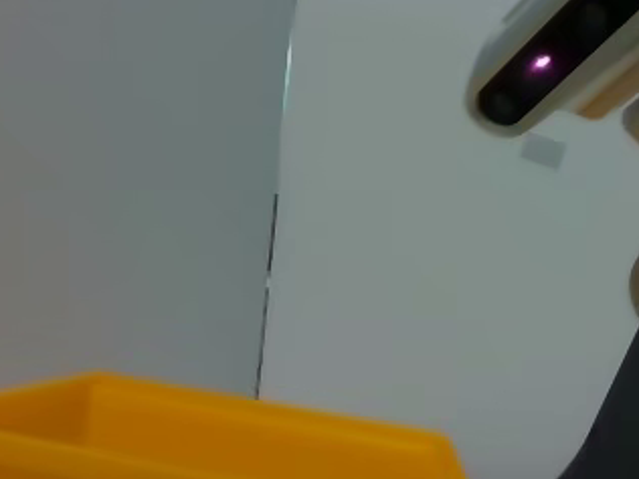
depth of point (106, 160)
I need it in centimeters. 73.7 cm
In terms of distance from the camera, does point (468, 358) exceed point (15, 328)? yep
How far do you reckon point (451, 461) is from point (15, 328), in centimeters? 26.8 cm
